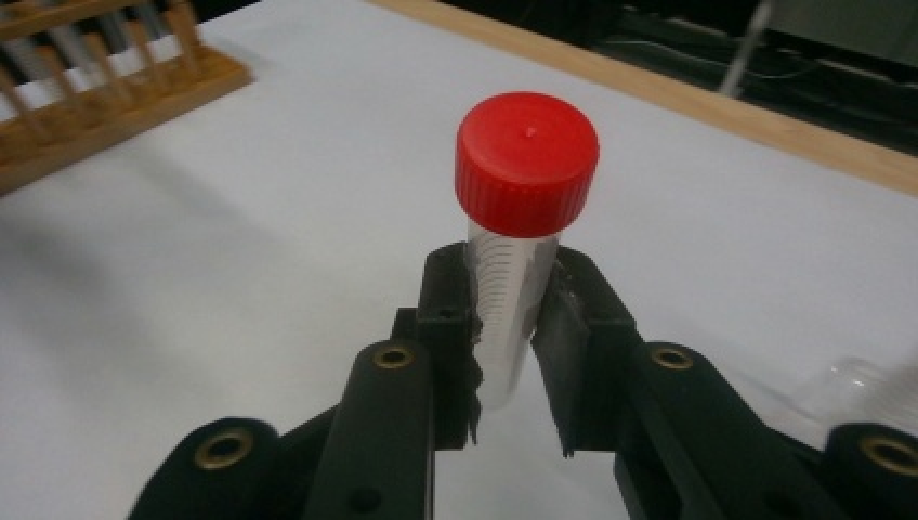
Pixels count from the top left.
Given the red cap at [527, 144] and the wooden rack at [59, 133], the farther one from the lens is the wooden rack.
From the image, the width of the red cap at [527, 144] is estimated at 16 millimetres.
